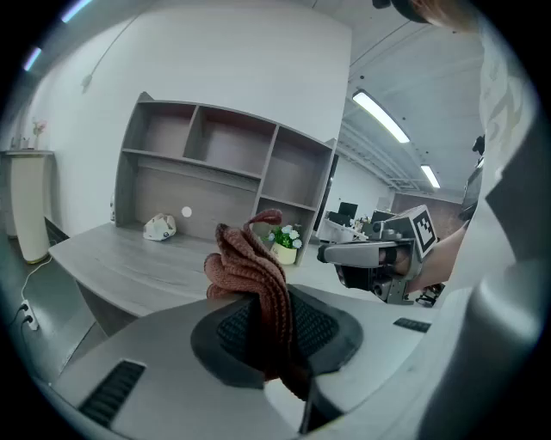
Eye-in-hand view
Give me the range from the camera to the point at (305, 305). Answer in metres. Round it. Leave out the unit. 0.07
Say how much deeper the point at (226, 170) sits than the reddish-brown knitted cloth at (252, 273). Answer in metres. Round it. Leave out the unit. 0.36
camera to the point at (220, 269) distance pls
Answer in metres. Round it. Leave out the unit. 0.09
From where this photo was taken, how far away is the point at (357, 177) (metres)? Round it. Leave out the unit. 3.61
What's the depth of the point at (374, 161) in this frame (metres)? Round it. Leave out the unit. 3.03
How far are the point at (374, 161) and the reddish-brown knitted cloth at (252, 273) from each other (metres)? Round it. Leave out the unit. 4.46
